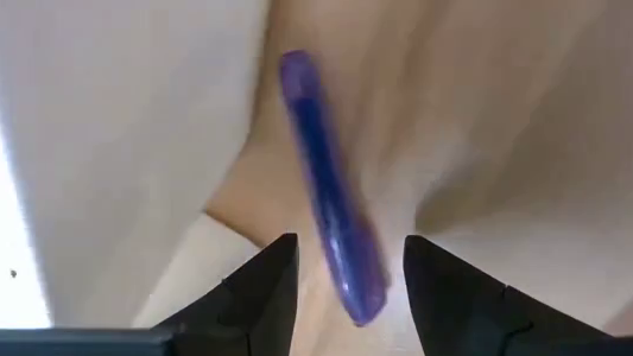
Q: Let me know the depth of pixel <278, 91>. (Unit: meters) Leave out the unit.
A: 0.113
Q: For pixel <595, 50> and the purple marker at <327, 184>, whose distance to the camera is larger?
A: purple marker at <327, 184>
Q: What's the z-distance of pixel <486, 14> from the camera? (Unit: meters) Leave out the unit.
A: 0.082
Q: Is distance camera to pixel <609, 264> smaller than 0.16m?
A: yep
